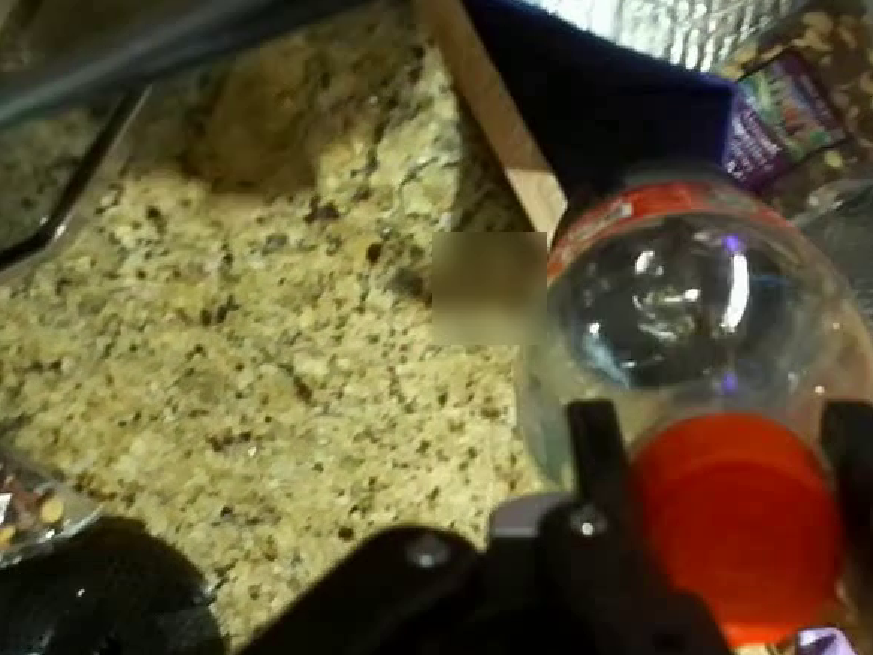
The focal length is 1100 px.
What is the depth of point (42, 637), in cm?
58.0
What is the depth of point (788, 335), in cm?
20.0
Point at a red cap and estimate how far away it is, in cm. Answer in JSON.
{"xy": [725, 473], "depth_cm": 14.6}
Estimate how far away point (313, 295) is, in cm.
57.0
